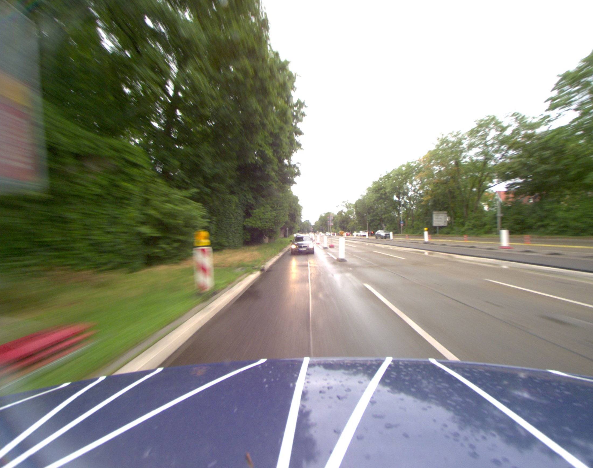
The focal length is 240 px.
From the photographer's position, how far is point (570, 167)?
22.5m

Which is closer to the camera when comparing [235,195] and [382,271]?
[382,271]

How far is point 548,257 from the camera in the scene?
435 inches

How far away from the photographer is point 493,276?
7.63 meters

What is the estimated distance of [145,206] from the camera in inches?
405

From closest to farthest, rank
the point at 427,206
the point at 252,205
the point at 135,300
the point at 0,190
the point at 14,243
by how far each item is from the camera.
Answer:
the point at 0,190 → the point at 135,300 → the point at 14,243 → the point at 252,205 → the point at 427,206

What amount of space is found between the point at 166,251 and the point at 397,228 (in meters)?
61.9

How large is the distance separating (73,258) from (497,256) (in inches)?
720

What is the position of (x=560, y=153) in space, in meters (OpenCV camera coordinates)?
(27.41, -8.27, 24.09)

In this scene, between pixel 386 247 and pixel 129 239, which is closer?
pixel 129 239

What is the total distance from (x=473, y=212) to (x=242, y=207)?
38.0 m

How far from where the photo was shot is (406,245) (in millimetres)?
22641

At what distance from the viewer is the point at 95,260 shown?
8366 mm

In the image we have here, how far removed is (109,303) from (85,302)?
1.58 feet

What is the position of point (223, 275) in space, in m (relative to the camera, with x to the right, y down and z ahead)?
(-2.60, 1.50, 8.89)

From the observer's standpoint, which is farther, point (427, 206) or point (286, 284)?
point (427, 206)

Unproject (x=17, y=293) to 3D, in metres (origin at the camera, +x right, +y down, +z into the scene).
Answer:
(-4.99, 1.07, 4.61)

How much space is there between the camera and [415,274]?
8.61 m

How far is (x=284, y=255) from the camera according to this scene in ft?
60.7

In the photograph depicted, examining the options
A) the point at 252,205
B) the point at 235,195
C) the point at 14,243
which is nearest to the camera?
the point at 14,243

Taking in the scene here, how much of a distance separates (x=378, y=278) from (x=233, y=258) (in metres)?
8.93

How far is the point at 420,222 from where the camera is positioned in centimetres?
5386

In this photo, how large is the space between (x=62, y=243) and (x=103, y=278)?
151cm
